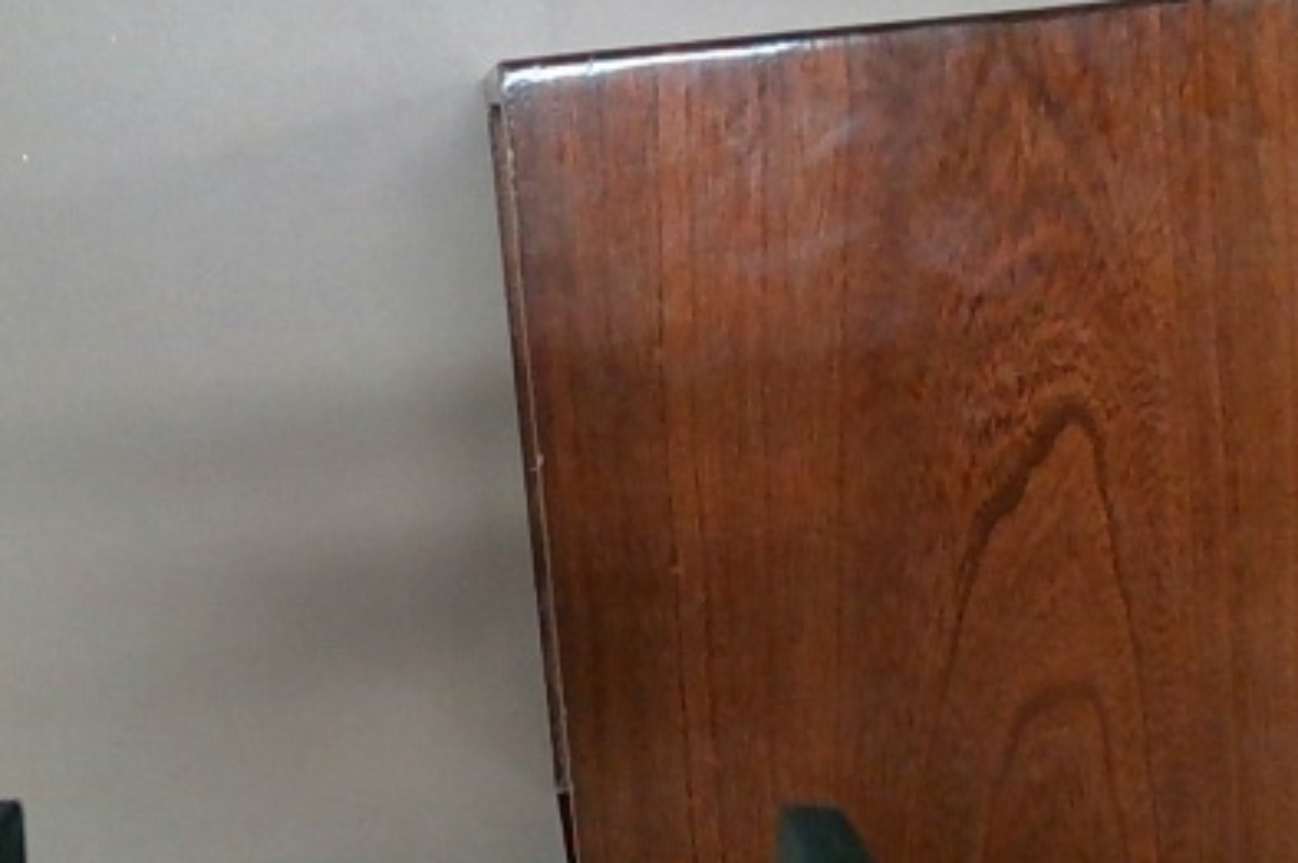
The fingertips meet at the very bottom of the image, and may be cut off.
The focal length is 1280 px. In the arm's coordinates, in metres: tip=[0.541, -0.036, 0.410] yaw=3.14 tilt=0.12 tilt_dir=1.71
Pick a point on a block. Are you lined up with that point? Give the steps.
Block: at (953, 354)
Spot straight below the gripper: (444, 301)
Error right in the image ≈ 0.150 m
Error up in the image ≈ 0.015 m (measured parallel to the ground, though from here the point appears below the landing spot)
Image right, in the arm's axes = (cos(yaw), sin(yaw)) = (cos(3.14), sin(3.14)) = (-1.000, 0.002)
Image up, in the arm's axes = (-sin(yaw), cos(yaw)) = (-0.002, -1.000)
Move = error right * image right + error up * image up = 0.150 * (-1.000, 0.002) + 0.015 * (-0.002, -1.000) = (-0.150, -0.015) m
New position = tip + move = (0.541, -0.036) + (-0.150, -0.015) = (0.391, -0.051) m
Length of the move = sqrt((-0.150)^2 + (-0.015)^2) = 0.151 m
Lined up (within 0.02 m)? 0.151 >= 0.02, so no
